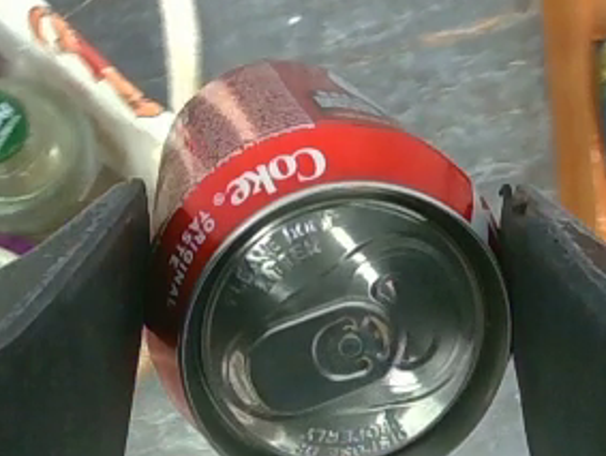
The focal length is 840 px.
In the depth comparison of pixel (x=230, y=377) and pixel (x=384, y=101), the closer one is pixel (x=230, y=377).
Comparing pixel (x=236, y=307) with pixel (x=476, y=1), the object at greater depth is pixel (x=476, y=1).
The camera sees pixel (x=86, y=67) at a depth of 32 cm.
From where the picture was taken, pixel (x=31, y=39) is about 34 cm away.
